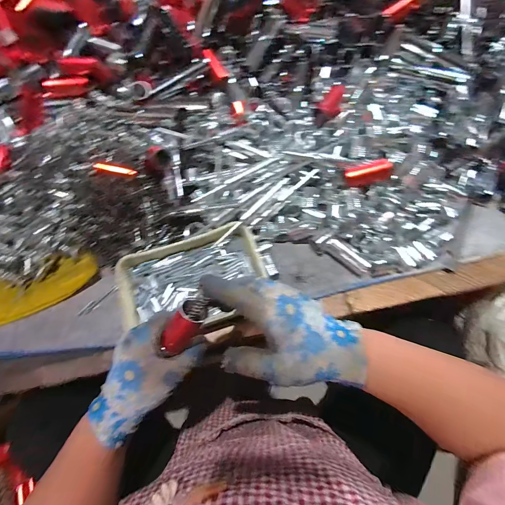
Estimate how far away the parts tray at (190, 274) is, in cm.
43.8
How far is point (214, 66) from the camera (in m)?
0.558
